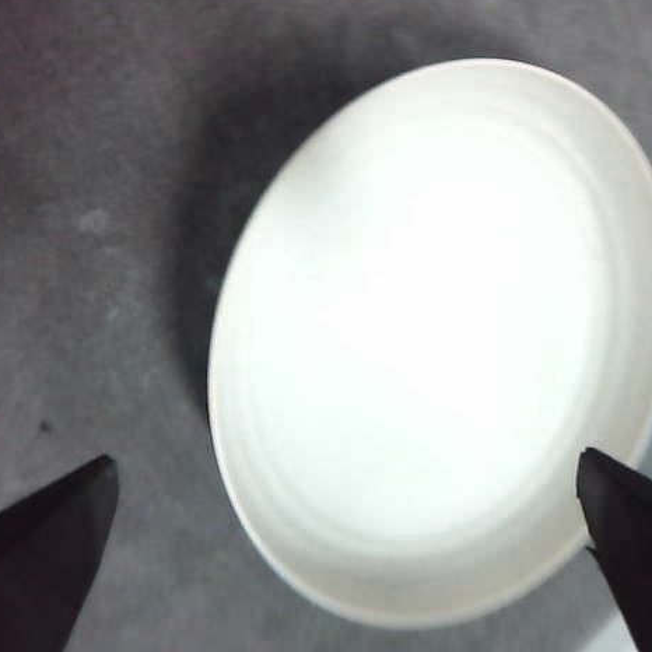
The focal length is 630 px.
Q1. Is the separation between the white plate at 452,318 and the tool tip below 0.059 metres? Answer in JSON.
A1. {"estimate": false}

